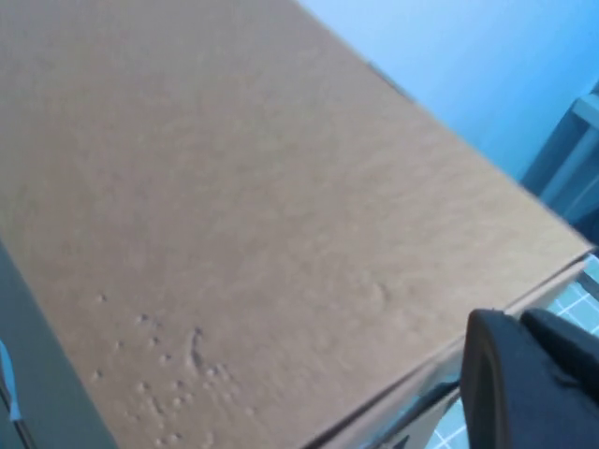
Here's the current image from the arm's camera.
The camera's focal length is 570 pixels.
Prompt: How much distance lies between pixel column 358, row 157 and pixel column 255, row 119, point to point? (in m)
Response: approximately 0.068 metres

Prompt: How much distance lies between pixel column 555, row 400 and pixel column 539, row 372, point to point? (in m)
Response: approximately 0.008 metres

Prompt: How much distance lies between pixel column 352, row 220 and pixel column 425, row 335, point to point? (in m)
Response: approximately 0.077 metres

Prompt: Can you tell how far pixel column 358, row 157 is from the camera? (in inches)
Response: approximately 13.7 inches

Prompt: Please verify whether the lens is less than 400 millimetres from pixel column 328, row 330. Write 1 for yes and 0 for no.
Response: 1

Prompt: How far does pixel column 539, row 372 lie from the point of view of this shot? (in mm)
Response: approximately 89 millimetres

